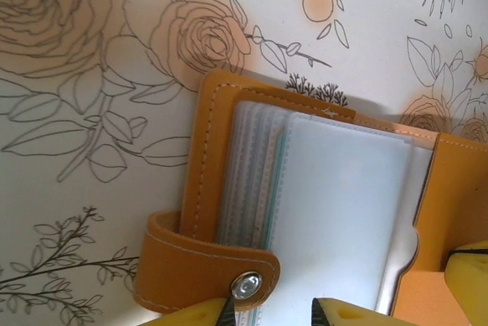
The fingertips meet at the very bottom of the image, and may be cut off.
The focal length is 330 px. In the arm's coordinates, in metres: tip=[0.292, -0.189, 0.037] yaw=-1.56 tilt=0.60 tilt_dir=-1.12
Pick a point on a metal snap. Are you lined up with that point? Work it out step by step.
Metal snap: pixel (245, 285)
Going straight down, the gripper lands at: (260, 301)
Offset right in the image ~ -0.008 m
Offset up in the image ~ 0.010 m
Image right, in the arm's axes = (cos(yaw), sin(yaw)) = (cos(-1.56), sin(-1.56)) = (0.011, -1.000)
Image up, in the arm's axes = (-sin(yaw), cos(yaw)) = (1.000, 0.011)
Move = offset right * image right + offset up * image up = -0.008 * (0.011, -1.000) + 0.010 * (1.000, 0.011) = (0.010, 0.008) m
Goal = tip + move = (0.292, -0.189) + (0.010, 0.008) = (0.302, -0.181) m
Distance to move = sqrt(0.010**2 + 0.008**2) = 0.013 m
Lined up (within 0.02 m)? 0.013 < 0.02, so yes
